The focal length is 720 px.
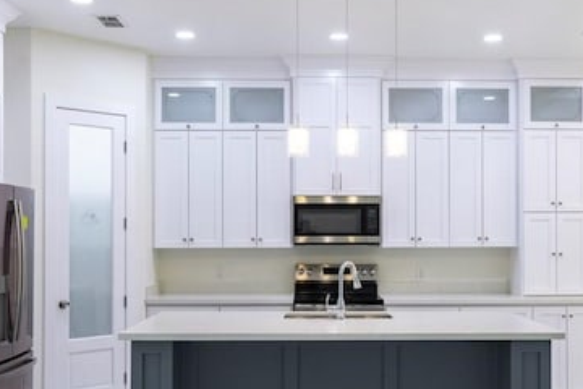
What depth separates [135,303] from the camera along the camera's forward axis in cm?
583

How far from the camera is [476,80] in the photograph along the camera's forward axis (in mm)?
6164

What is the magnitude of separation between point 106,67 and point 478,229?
10.9 feet

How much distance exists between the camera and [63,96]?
18.1ft

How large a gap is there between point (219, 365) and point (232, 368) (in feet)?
0.25

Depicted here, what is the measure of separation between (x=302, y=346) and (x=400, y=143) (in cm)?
127

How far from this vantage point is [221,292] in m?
6.45

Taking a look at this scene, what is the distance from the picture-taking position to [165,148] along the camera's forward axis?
6206 mm

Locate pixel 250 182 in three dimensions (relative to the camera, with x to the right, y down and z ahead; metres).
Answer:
(-0.35, -0.10, 6.17)

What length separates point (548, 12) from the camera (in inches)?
188

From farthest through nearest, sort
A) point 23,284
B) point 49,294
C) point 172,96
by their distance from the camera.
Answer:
point 172,96 → point 49,294 → point 23,284

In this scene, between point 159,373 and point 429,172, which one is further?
point 429,172

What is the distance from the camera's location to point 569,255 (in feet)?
19.5

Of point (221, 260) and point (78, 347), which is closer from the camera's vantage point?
point (78, 347)

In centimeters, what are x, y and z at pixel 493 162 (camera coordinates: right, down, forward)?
(173, -27, 611)

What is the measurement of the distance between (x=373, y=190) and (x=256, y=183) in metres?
0.99

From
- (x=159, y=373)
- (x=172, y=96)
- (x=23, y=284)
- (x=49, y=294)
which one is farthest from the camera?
(x=172, y=96)

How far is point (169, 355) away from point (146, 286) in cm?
234

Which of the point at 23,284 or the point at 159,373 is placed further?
the point at 23,284

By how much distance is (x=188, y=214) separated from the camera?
20.3ft

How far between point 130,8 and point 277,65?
5.31 ft

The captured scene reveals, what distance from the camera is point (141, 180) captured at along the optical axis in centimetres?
606

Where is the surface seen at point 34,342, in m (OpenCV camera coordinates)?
(-1.83, 1.06, 5.24)
